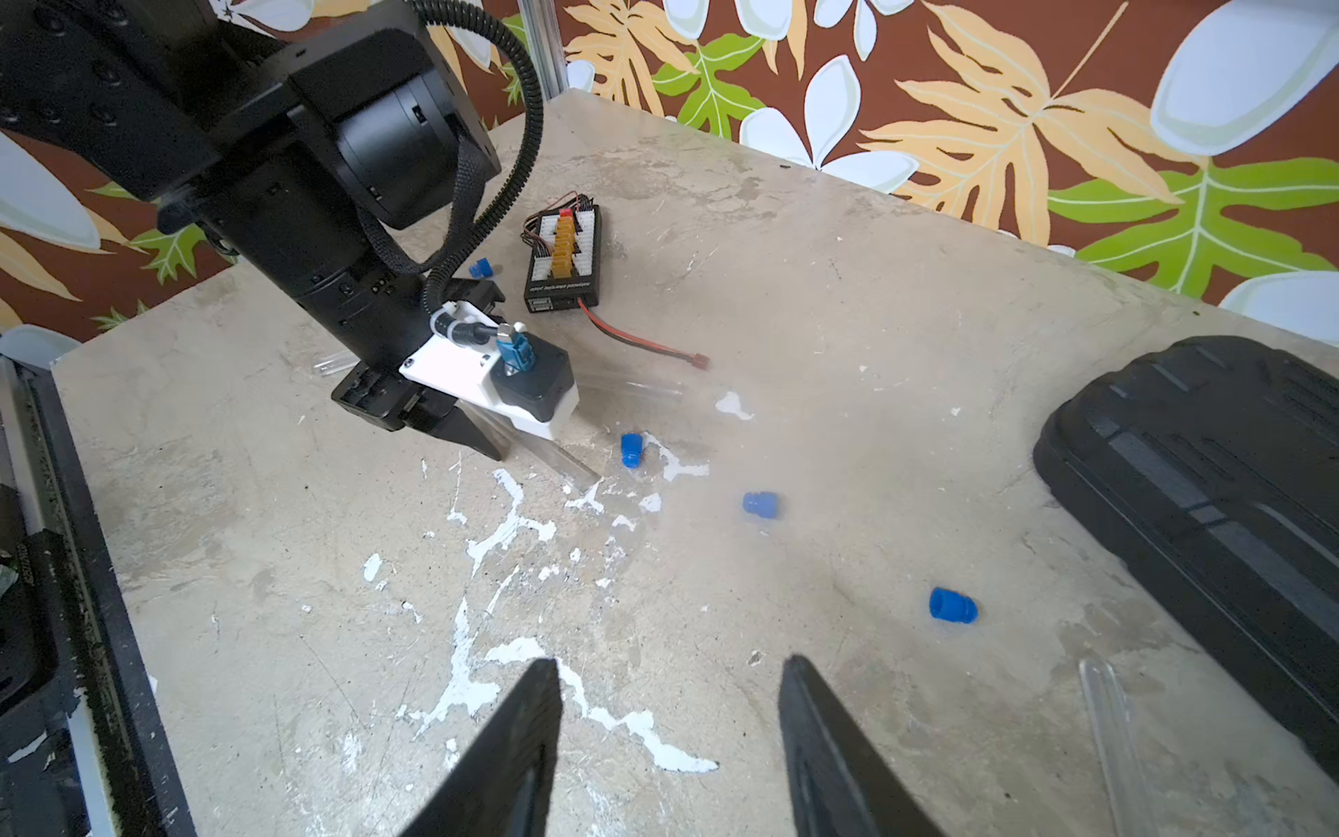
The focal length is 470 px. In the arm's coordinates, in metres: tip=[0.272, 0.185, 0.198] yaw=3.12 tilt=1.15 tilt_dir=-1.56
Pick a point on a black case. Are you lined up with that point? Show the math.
Black case: at (1194, 507)
Going straight down, the gripper lands at: (695, 772)
Gap right in the picture ≈ 0.250 m
Gap up in the picture ≈ 0.094 m
Picture right, in the arm's axes = (cos(yaw), sin(yaw)) = (cos(3.12), sin(3.12)) = (-1.000, 0.022)
Picture up, in the arm's axes = (-sin(yaw), cos(yaw)) = (-0.022, -1.000)
Move = gap right × picture right + gap up × picture up = 0.250 × (-1.000, 0.022) + 0.094 × (-0.022, -1.000) = (-0.252, -0.088) m
Target = tip + move = (0.272, 0.185) + (-0.252, -0.088) = (0.020, 0.097) m
Length of the move = √((-0.252)² + (-0.088)²) = 0.267 m
Lined up (within 0.02 m)? 0.267 ≥ 0.02, so no
